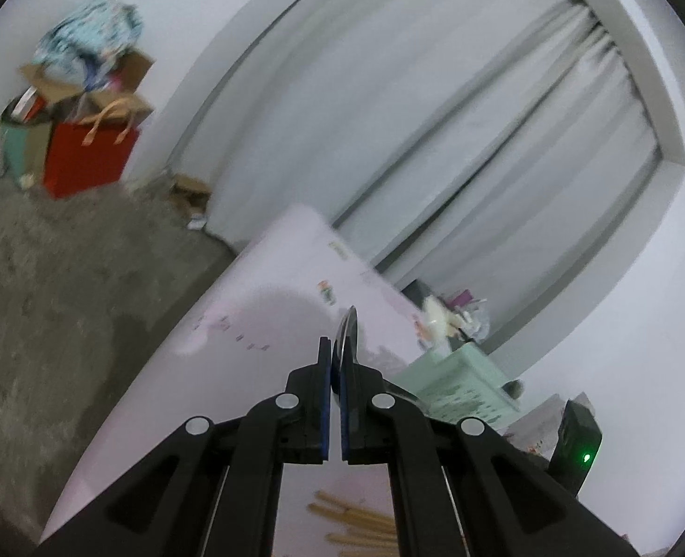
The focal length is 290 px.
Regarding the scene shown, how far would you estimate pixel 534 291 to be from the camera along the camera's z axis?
1499mm

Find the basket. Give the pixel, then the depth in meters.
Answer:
(455,379), 0.275 meters

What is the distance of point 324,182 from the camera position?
1074 millimetres

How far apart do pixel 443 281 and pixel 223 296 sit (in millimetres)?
1373

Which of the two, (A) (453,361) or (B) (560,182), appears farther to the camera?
(B) (560,182)

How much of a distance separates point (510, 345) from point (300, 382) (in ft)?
5.718

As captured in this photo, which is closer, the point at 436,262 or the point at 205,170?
the point at 205,170

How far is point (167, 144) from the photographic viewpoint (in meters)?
0.967

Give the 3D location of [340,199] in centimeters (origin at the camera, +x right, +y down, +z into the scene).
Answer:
(-0.9, -31.4, 110.6)

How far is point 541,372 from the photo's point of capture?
49.99 inches

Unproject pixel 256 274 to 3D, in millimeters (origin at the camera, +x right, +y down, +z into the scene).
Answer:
(-112, -5, 359)

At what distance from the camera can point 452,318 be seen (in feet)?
4.236

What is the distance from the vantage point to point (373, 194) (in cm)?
110.4

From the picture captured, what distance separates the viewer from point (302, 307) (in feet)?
1.268

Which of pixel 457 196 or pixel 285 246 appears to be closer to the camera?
pixel 285 246

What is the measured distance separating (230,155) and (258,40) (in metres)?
0.540

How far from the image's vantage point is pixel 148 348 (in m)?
0.603

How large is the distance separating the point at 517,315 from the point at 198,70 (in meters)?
2.087

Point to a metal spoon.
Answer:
(347, 333)
